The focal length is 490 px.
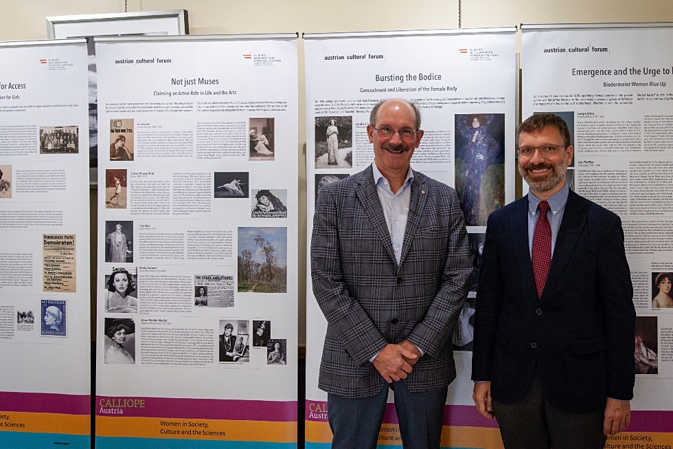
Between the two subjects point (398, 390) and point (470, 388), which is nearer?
point (398, 390)

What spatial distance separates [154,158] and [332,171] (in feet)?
3.14

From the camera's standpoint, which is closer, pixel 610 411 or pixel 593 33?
pixel 610 411

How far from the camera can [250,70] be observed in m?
2.57

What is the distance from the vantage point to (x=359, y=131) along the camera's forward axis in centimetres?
251

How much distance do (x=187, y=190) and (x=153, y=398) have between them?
1136 millimetres

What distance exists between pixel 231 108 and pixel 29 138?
3.87ft

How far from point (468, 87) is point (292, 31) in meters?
1.11

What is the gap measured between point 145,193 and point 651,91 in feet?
8.60

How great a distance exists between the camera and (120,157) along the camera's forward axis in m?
2.62

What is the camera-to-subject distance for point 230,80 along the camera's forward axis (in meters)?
2.58

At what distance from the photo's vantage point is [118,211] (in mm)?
2623

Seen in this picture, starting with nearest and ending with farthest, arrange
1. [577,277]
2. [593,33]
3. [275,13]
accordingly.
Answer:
[577,277]
[593,33]
[275,13]

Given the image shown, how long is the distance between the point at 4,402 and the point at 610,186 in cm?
345

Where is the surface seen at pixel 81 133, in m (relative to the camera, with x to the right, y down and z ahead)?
(-1.41, -0.51, 2.70)

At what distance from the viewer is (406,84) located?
2.48 meters

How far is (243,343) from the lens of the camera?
2572 millimetres

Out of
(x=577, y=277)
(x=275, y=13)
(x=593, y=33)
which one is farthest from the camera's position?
(x=275, y=13)

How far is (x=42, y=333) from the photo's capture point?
8.93 feet

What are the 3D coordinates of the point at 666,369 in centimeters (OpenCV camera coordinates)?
(162, 71, 240)

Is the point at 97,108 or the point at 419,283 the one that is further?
the point at 97,108

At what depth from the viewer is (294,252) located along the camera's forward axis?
2553mm

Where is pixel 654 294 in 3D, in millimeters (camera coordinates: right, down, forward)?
(1573, 346, 2410)
